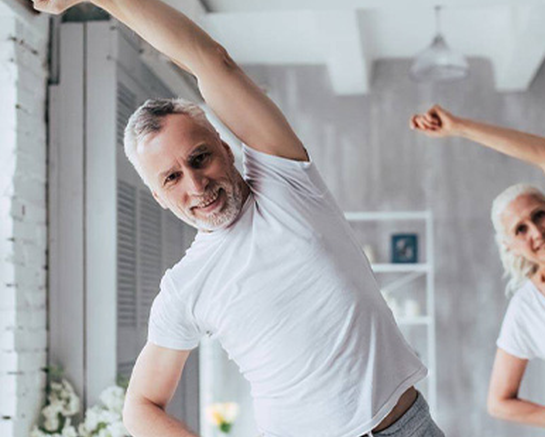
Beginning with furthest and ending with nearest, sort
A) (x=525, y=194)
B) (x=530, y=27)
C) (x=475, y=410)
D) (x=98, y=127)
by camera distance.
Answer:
(x=475, y=410) > (x=530, y=27) > (x=98, y=127) > (x=525, y=194)

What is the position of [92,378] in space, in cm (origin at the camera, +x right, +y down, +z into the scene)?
(-60, 53, 315)

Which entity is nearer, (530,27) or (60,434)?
(60,434)

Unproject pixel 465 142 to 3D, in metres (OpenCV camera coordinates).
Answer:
(1.38, -0.55, 6.72)

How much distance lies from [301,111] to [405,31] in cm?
108

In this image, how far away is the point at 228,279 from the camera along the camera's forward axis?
5.19 ft

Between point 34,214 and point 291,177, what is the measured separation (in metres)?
1.72

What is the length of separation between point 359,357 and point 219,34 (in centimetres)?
483

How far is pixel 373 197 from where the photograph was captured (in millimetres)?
6706

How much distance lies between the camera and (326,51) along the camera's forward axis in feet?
18.9

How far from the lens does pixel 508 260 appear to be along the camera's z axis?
272cm

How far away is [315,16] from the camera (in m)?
5.12

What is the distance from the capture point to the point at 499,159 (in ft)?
21.8

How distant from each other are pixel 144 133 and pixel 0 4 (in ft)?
5.09

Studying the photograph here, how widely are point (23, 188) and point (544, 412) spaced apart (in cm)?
176

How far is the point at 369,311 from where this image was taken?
5.00ft

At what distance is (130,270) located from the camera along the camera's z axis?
3.43 meters

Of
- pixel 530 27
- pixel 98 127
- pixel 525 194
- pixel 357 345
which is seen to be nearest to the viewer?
pixel 357 345

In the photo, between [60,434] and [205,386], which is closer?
[60,434]

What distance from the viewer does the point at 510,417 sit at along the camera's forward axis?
2818 millimetres

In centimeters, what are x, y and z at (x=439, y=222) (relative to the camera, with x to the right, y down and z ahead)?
(119, 3, 667)

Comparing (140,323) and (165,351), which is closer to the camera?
(165,351)

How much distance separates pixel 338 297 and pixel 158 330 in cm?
35
